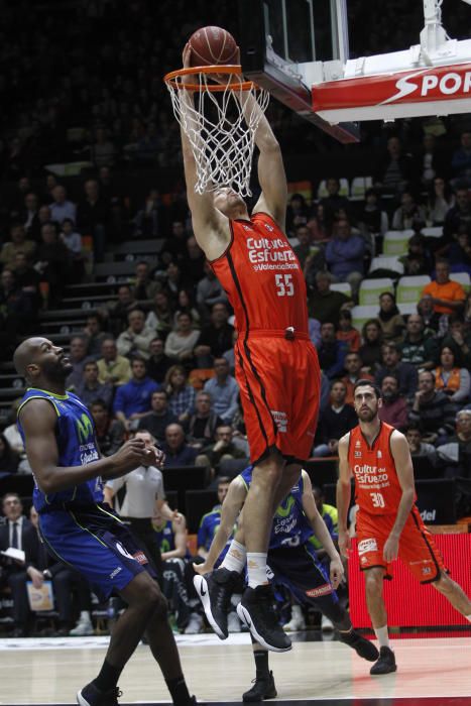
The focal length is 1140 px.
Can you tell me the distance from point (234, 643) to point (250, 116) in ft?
18.2

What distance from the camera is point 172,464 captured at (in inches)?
502

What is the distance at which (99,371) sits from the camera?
1485cm

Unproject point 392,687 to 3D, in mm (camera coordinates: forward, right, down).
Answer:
(6551, 908, 1929)

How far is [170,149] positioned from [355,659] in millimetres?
12028

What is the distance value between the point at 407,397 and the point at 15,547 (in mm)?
4566

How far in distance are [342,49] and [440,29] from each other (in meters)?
0.57

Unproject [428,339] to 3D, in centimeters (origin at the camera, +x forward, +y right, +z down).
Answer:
(1305, 221, -16)

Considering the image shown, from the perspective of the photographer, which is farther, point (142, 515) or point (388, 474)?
point (142, 515)

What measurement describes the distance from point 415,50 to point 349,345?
24.2 ft

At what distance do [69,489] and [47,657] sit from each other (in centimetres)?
455

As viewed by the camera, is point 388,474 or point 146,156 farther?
point 146,156

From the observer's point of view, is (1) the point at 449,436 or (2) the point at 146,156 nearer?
(1) the point at 449,436

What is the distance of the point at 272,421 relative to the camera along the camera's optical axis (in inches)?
222

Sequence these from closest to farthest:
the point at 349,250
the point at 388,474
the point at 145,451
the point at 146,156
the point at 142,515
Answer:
the point at 145,451
the point at 388,474
the point at 142,515
the point at 349,250
the point at 146,156

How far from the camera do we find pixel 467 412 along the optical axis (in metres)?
11.3

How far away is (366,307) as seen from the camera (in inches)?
567

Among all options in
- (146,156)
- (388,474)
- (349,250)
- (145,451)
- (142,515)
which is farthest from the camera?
(146,156)

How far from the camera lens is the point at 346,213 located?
50.3 ft

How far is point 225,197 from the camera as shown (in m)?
6.20

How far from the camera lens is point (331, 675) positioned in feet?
24.4

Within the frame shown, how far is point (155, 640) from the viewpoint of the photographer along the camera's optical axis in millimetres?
5555

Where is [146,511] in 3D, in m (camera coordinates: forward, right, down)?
(10.80, -0.84, 1.51)
